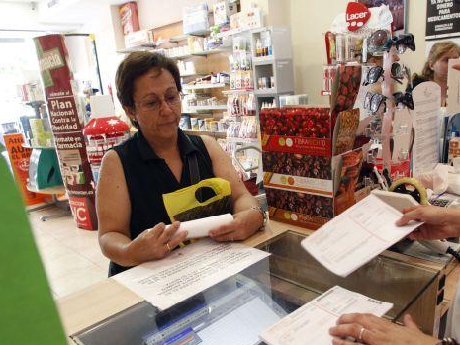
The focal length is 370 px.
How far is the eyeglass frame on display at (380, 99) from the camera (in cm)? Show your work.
Endpoints: (363, 103), (413, 102)
Actual size ≈ 26.1 cm
Size in pixels = √((413 − 363)² + (103 − 102)²) = 50 px
Depth = focal length × actual size / size in pixels = 370 × 26.1 / 50 = 193.1 cm
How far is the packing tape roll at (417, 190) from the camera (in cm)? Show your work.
Endpoints: (389, 186), (429, 203)
Actual size ≈ 15.3 cm
Size in pixels = √((429 − 389)² + (203 − 186)²) = 43 px
Depth = focal length × actual size / size in pixels = 370 × 15.3 / 43 = 131.7 cm
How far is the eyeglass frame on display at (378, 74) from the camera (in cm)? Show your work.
Endpoints: (363, 80), (409, 78)
Actual size ≈ 24.5 cm
Size in pixels = √((409 − 363)² + (80 − 78)²) = 46 px
Depth = focal length × actual size / size in pixels = 370 × 24.5 / 46 = 197.1 cm
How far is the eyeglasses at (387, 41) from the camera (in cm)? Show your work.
Endpoints: (366, 44), (414, 38)
Actual size ≈ 25.8 cm
Size in pixels = √((414 − 366)² + (44 − 38)²) = 48 px
Depth = focal length × actual size / size in pixels = 370 × 25.8 / 48 = 198.9 cm
